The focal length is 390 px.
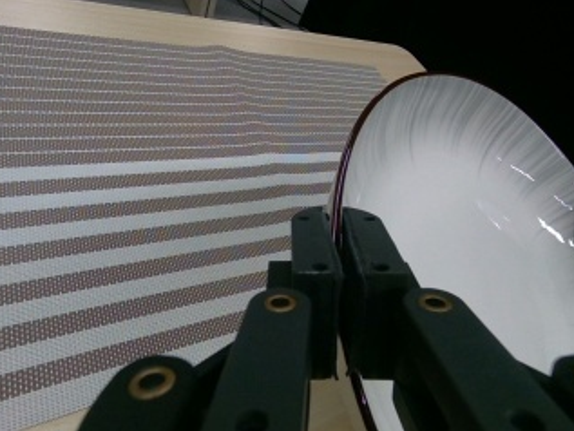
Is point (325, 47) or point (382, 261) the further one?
point (325, 47)

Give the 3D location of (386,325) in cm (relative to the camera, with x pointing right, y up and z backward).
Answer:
(1.9, -2.1, -7.5)

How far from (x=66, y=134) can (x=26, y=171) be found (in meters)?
0.040

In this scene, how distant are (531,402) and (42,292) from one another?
0.739 feet

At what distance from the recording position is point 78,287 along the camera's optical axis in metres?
0.216

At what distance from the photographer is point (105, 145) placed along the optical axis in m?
0.280

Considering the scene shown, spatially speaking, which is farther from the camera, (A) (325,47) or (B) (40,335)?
(A) (325,47)

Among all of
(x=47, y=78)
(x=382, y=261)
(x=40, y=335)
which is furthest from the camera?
(x=47, y=78)

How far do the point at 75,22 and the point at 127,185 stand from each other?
191 millimetres

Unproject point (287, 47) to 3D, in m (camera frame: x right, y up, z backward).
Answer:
(0.000, 0.197, -0.461)

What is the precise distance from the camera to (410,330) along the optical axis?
66 mm

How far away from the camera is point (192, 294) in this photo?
0.772 feet

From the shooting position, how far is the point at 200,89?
0.356 m

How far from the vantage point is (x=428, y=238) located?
0.582ft

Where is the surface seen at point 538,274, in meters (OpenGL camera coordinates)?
(0.129, -0.030, -0.195)

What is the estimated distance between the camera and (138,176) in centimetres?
27.4

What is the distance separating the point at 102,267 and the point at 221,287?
69 millimetres

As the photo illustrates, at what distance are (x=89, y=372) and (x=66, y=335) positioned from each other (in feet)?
0.073

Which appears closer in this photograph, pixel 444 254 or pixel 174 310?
pixel 444 254

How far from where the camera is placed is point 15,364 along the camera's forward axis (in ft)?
0.606

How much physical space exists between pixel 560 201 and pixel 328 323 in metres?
0.181

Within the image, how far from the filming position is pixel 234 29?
1.451 feet

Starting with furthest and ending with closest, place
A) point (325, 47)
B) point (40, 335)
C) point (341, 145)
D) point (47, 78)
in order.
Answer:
point (325, 47)
point (341, 145)
point (47, 78)
point (40, 335)
